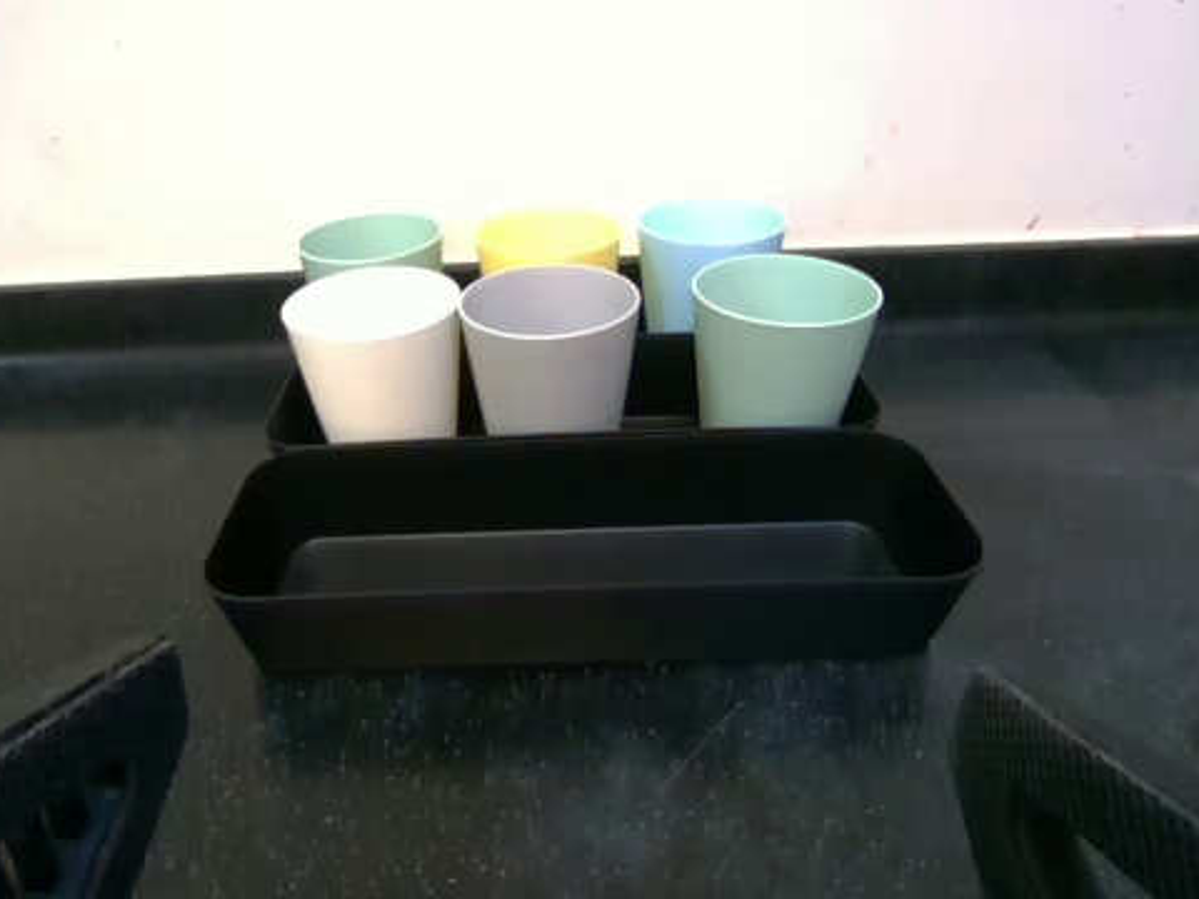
How long is the tray seen at (720, 545) at its longest point?
A: 125 mm
B: 272 mm
Answer:
B
camera to the tray seen at (720, 545) distance pls
A: 344 mm
B: 992 mm
C: 1685 mm
D: 584 mm
Answer:
A
